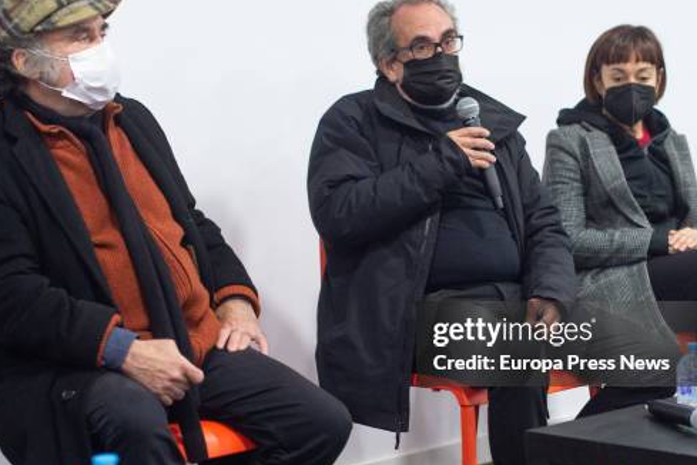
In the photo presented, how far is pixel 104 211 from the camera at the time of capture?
2.21 metres

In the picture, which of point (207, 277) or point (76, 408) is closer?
point (76, 408)

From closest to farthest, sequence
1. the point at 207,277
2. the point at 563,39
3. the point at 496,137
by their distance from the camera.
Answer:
1. the point at 207,277
2. the point at 496,137
3. the point at 563,39

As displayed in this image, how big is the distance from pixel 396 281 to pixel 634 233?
2.71ft

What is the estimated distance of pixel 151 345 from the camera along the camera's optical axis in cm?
209

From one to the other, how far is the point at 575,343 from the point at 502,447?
14.6 inches

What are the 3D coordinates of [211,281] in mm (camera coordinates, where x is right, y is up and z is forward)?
(-292, -105, 2416)

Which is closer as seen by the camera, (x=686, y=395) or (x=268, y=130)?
(x=686, y=395)

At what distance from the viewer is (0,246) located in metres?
2.07

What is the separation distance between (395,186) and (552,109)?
1660mm

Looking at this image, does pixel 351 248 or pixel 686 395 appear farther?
pixel 351 248

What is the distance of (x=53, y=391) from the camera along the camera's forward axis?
2.02m

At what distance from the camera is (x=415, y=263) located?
2708 mm

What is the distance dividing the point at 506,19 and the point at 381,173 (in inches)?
54.8

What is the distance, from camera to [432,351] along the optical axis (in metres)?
2.66

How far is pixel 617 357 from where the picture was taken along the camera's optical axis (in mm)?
2946

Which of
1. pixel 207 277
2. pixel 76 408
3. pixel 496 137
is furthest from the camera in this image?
pixel 496 137

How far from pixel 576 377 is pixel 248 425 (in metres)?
1.02

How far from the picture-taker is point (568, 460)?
194 cm

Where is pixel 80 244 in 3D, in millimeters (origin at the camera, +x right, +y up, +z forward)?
(-498, -22, 2103)

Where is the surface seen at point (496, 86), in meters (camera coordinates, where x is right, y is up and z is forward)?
(0.51, 0.50, 3.91)

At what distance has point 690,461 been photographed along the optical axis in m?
1.78

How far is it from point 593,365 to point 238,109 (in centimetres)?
116
